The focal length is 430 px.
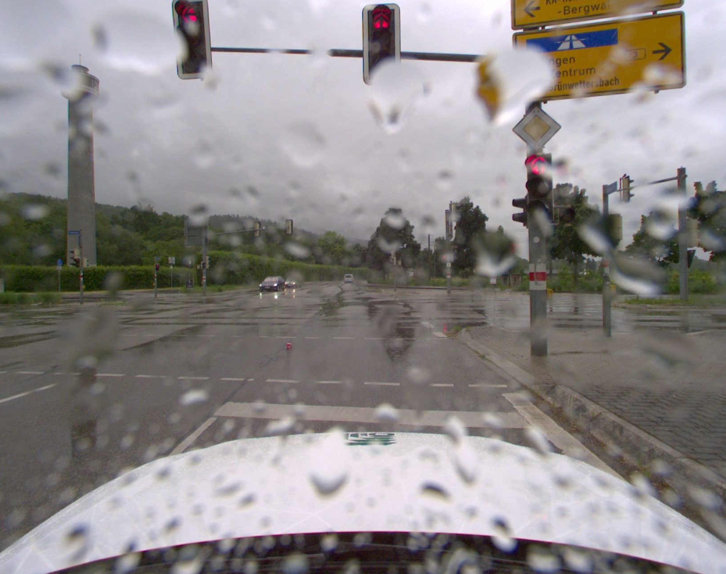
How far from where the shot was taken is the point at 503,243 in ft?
25.8

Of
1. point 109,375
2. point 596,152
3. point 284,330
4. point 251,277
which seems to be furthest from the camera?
point 251,277

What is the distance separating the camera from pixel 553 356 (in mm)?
7501

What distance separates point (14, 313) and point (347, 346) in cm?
2625

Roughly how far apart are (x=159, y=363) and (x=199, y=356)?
2.87 ft

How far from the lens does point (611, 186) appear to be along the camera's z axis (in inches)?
375

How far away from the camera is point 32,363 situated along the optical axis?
25.2ft

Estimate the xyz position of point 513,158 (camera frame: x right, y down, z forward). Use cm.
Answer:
(267, -226, 769)

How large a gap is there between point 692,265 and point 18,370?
22.2 m

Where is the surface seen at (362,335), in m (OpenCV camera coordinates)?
(-0.03, 1.12, 10.41)

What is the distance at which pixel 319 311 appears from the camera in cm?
1716

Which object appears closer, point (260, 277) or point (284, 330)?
point (284, 330)

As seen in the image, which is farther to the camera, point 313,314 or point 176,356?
point 313,314

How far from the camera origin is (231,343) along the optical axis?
9.44 meters

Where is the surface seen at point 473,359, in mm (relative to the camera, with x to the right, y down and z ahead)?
(1889, 1223, 7574)

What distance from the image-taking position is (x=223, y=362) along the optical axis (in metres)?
7.36

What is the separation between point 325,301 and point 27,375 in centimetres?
1651

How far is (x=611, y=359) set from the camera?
720 centimetres

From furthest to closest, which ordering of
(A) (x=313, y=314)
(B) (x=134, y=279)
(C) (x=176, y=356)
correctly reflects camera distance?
(B) (x=134, y=279) → (A) (x=313, y=314) → (C) (x=176, y=356)

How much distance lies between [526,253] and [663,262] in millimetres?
54102

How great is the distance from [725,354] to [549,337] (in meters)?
2.98

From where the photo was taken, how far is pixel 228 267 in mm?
49280
